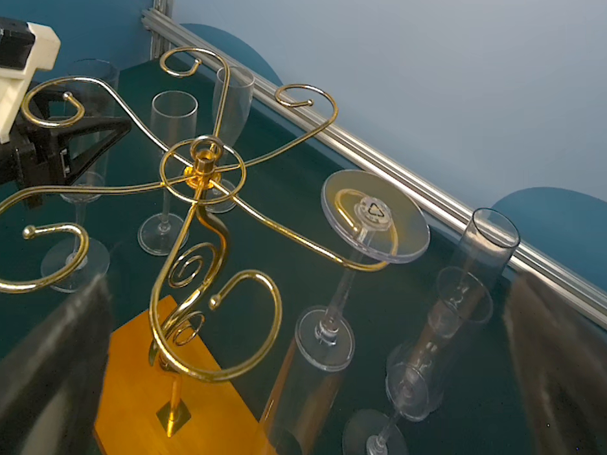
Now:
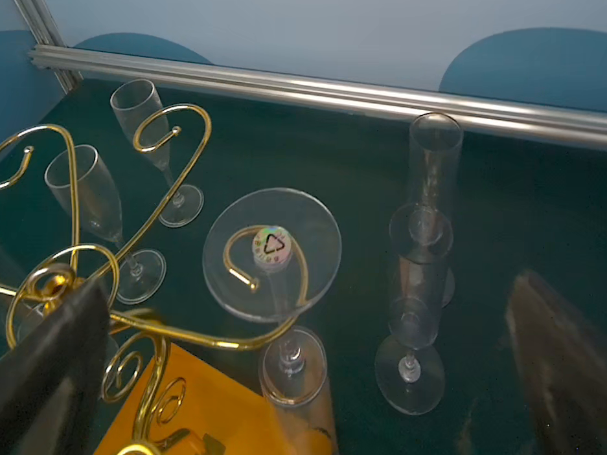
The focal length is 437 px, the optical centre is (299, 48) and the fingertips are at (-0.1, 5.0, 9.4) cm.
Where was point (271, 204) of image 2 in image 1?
[376, 186]
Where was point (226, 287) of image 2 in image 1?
[335, 218]
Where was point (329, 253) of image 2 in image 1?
[417, 240]
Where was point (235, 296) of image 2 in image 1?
[341, 227]
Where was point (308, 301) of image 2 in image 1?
[398, 255]
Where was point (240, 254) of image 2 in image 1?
[346, 204]
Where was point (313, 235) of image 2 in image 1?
[405, 223]
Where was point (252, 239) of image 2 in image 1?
[358, 199]
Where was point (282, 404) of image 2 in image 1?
[308, 363]
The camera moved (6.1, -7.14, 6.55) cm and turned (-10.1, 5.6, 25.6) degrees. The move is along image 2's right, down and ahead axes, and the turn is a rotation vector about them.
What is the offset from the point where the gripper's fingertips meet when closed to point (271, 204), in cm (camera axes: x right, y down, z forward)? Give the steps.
In image 1: (376, 186)
Lens distortion: small
With the camera's turn undone = (376, 186) rotated by (10.1, -5.6, -25.6) degrees = (365, 71)
Shift in y = 71 - 204 = -133 px
Pixels from centre = 71 - 48 = 23 px
Depth = (focal length × move down - pixels from centre × move ahead) / shift = (437 × (-7.14) - 23 × 6.55) / (-133) = (-3120.18 - 150.65) / (-133) = -3270.83 / (-133) = 24.6 cm
Right of the camera ≈ -1.6 cm
Down from the camera ≈ 8.3 cm
Offset = (right, down, depth) - fingertips = (-1.6, 8.3, 24.6) - (-0.1, 5.0, 9.4) = (-1.5, 3.3, 15.2) cm
Would closing now pinch that exact spot? no
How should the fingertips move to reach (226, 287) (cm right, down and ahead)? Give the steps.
In image 1: (335, 218)
Lens distortion: small
With the camera's turn undone = (335, 218) rotated by (10.1, -5.6, -25.6) degrees = (342, 114)
Shift in y = 114 - 287 = -173 px
Pixels from centre = 114 - 48 = 66 px
Depth = (focal length × move down - pixels from centre × move ahead) / shift = (437 × (-7.14) - 66 × 6.55) / (-173) = (-3120.18 - 432.3) / (-173) = -3552.48 / (-173) = 20.5 cm
Right of the camera ≈ -3.4 cm
Down from the camera ≈ 10.5 cm
Offset = (right, down, depth) - fingertips = (-3.4, 10.5, 20.5) - (-0.1, 5.0, 9.4) = (-3.3, 5.5, 11.1) cm
Would closing now pinch that exact spot? no
